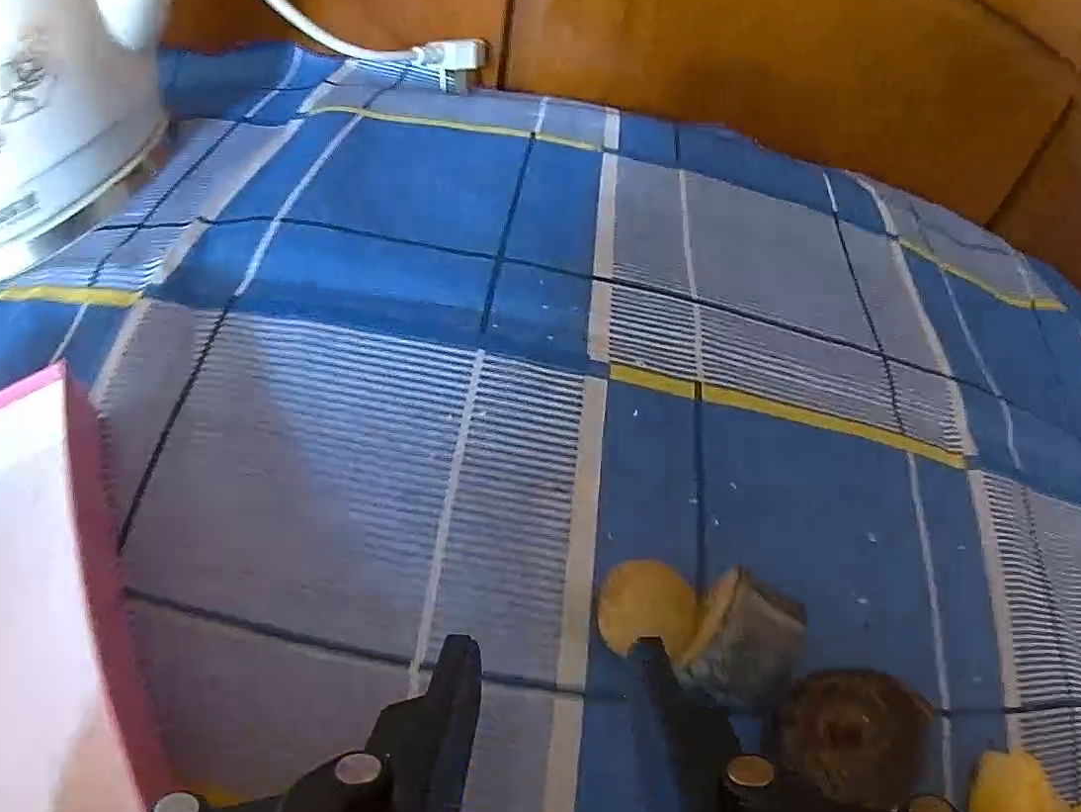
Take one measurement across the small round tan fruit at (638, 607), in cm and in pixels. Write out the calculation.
Physical size ~ 2.5 cm
Opposite edges: (598, 603), (697, 615)
Size in pixels = sqrt((697 - 598)**2 + (615 - 603)**2) = 100 px
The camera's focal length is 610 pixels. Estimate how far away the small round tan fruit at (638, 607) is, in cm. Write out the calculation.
Depth = focal length * physical size / size in pixels = 610 * 2.5 / 100 = 15.2 cm
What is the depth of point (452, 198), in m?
0.240
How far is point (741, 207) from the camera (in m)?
0.278
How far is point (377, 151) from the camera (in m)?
0.252
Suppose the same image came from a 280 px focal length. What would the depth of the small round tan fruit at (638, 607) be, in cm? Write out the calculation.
Depth = focal length * physical size / size in pixels = 280 * 2.5 / 100 = 7.0 cm
